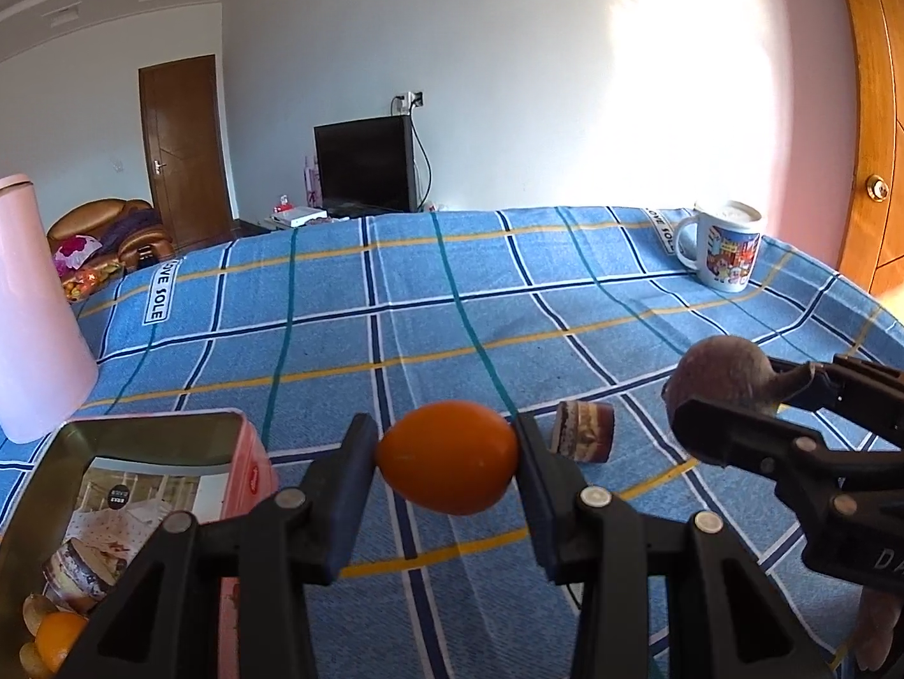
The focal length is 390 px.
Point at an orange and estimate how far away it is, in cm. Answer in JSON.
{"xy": [448, 457], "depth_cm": 9.8}
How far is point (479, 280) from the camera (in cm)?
38.2
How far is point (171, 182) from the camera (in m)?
3.160
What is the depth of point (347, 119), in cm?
194.0
